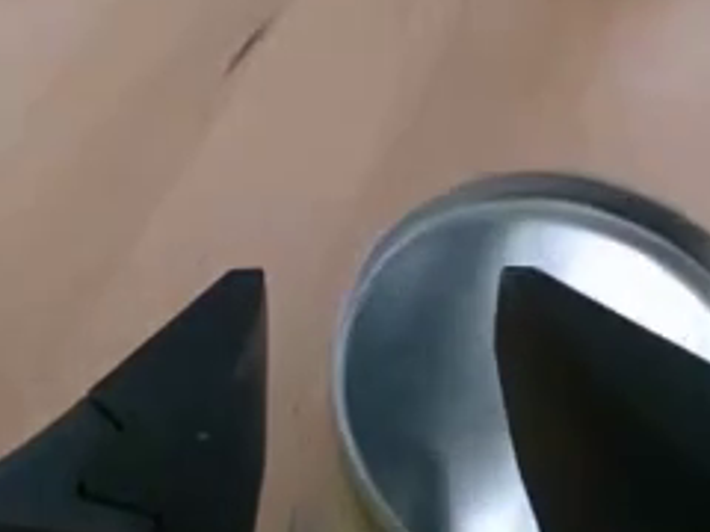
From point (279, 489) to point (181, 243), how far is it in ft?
0.223

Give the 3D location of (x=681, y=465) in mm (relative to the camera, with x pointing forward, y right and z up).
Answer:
(69, 23, -14)

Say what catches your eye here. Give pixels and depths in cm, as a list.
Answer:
- can [445,379]: 13.7 cm

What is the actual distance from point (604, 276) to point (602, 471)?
68mm

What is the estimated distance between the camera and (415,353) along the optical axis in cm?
13.8

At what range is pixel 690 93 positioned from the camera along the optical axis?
29.5 cm

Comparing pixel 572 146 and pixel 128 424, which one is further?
pixel 572 146

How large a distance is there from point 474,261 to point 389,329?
0.058ft

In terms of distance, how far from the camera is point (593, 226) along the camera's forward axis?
14.9cm

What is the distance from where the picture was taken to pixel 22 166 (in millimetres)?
254

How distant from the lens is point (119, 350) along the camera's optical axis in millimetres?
232

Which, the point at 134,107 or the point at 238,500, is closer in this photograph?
the point at 238,500

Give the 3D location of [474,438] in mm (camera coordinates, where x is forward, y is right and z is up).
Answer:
(134, 16, -23)

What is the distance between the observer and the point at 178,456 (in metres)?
0.064

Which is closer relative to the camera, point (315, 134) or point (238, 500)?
point (238, 500)

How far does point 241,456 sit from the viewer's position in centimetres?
7.9

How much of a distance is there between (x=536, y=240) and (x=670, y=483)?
0.079m

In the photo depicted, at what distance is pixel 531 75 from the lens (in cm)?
29.1
